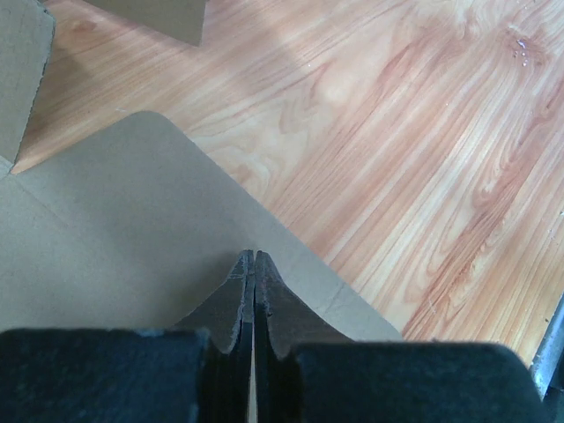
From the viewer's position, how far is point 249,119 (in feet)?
0.572

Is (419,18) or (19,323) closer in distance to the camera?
(19,323)

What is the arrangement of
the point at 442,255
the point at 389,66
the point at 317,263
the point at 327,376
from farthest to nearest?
1. the point at 389,66
2. the point at 442,255
3. the point at 317,263
4. the point at 327,376

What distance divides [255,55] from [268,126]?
3.8 centimetres

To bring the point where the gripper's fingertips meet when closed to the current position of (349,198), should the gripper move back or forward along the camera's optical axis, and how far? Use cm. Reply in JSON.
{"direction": "forward", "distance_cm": 3.7}

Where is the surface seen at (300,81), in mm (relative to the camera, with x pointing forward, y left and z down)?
(193, -9, -65)

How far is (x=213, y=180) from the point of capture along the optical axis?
0.159 meters

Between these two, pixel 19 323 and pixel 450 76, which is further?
pixel 450 76

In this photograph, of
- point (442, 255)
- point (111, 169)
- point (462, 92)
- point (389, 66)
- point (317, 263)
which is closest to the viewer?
point (111, 169)

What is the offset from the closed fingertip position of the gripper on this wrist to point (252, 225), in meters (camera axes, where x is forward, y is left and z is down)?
(0.012, 0.001, -0.013)

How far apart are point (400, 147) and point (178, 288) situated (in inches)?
5.40

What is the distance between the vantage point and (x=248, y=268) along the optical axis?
4.86 inches

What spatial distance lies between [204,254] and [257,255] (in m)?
0.023

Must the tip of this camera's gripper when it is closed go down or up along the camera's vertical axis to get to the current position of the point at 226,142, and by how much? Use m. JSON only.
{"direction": "up", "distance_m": 0.049}

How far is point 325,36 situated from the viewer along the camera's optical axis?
208 mm

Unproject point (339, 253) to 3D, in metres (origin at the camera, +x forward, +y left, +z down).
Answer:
(0.175, -0.026, 0.019)

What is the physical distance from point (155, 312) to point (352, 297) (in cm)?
8.4

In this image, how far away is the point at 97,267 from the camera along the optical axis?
13.2 cm

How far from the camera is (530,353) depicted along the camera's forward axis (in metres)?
0.205

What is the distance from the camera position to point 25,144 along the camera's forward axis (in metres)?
0.133

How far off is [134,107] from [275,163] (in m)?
0.065

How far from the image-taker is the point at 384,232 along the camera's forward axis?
0.188m

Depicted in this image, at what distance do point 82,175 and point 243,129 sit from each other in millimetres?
71

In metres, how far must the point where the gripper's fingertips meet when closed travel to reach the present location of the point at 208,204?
0.030

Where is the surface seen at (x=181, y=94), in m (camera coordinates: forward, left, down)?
(0.164, 0.044, -0.051)

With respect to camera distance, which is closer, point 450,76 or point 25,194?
point 25,194

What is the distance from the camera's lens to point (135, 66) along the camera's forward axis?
159 mm
